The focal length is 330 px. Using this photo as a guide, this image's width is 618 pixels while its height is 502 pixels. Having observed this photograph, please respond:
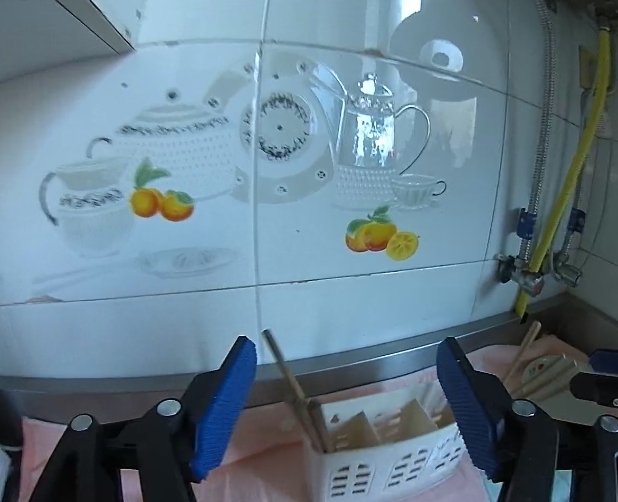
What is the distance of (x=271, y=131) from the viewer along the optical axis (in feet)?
0.97

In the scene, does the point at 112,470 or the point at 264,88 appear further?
the point at 264,88

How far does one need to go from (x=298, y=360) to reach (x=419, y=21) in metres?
0.44

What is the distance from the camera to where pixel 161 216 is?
293 millimetres

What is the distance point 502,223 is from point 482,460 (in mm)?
441

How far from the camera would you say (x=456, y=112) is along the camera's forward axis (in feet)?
1.12

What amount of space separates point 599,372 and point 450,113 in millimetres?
321

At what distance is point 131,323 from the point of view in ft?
1.04

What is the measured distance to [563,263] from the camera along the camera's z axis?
0.45 m

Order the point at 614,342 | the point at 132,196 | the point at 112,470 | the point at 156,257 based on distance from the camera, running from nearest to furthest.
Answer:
the point at 112,470 < the point at 132,196 < the point at 156,257 < the point at 614,342

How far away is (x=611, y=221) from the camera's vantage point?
43.6cm

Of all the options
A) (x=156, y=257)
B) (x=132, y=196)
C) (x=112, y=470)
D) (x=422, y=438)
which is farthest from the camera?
(x=156, y=257)

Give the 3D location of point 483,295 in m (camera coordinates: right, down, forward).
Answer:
(0.276, 0.071, 0.463)

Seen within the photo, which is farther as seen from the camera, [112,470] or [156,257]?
[156,257]

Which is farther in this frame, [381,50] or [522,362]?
[522,362]

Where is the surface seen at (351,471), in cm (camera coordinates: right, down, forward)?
(3.4, 20.3, 24.8)

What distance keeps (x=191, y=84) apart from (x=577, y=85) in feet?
2.04

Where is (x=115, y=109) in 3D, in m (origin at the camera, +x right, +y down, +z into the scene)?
(-0.185, -0.131, 0.245)

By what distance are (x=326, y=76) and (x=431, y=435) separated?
1.179 feet

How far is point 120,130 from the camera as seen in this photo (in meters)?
0.25

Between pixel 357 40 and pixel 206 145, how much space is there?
18.6 cm

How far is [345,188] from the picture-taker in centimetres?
33.9

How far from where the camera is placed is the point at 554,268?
460 millimetres
